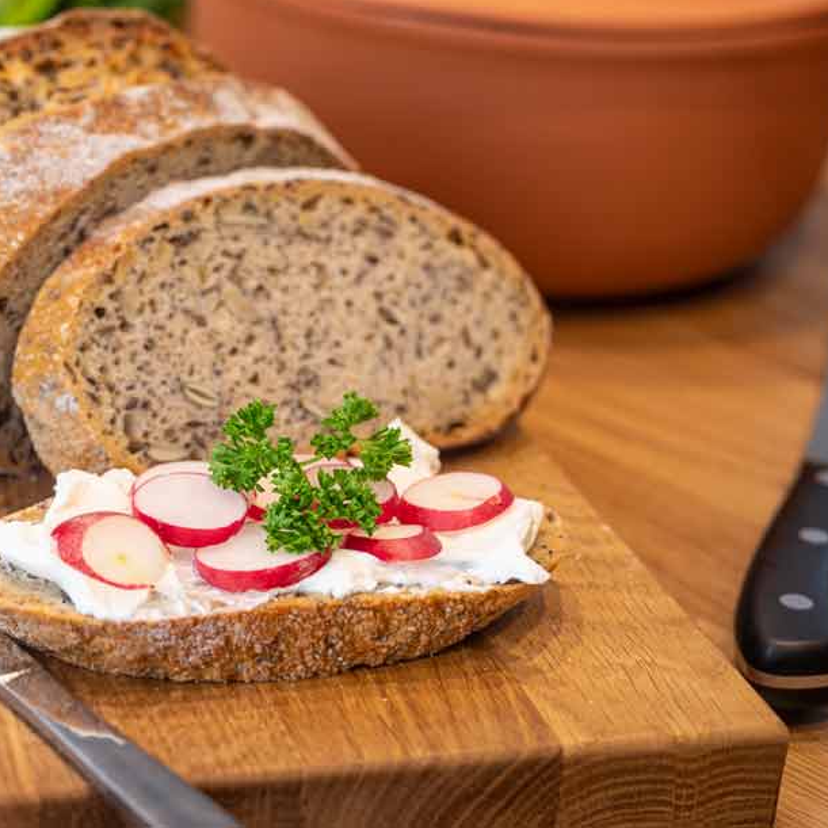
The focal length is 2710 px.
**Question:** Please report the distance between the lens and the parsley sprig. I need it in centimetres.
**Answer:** 60.5 centimetres

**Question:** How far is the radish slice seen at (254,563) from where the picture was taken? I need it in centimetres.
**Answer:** 60.5 centimetres

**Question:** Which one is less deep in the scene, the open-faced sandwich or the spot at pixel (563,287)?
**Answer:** the open-faced sandwich

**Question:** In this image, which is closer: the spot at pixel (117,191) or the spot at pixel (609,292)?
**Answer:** the spot at pixel (117,191)

